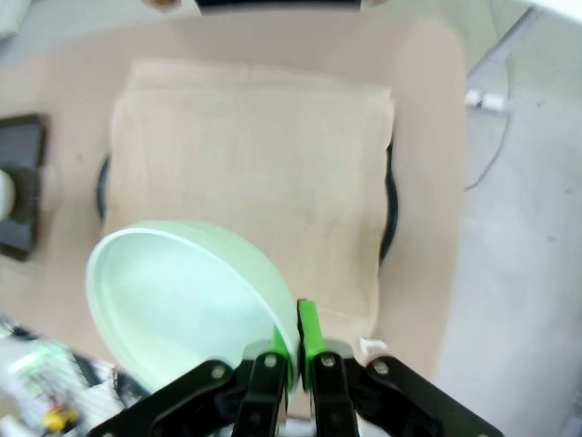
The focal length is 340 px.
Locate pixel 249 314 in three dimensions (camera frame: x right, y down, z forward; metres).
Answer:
(-0.020, 0.046, 0.159)

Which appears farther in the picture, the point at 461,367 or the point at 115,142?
the point at 461,367

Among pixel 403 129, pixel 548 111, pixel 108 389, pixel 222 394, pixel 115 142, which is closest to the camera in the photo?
pixel 222 394

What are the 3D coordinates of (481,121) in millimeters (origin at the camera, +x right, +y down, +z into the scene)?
(781, -401, 1197)

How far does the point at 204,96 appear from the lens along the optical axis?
431mm

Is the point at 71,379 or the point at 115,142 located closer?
the point at 115,142

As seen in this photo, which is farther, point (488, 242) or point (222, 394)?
point (488, 242)

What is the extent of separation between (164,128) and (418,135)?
345mm

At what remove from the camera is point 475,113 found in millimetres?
1201

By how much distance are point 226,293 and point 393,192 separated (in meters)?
0.28

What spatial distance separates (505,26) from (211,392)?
5.537 ft

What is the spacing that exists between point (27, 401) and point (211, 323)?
1111 millimetres

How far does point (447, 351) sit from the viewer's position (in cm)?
125.8

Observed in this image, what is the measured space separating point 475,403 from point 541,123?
4.266 ft

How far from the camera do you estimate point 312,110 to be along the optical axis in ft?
1.35

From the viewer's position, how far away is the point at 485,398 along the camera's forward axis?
122.9 centimetres

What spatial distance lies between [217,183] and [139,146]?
136 millimetres

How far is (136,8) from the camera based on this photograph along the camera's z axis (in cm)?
129.7

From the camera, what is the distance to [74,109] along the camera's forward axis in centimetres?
48.6

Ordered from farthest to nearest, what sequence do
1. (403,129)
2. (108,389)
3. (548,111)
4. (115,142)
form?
1. (548,111)
2. (108,389)
3. (115,142)
4. (403,129)

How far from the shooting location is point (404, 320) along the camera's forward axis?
412 millimetres

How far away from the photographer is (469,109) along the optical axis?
1.21 meters

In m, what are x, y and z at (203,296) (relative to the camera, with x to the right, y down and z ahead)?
(-0.044, 0.039, 0.162)
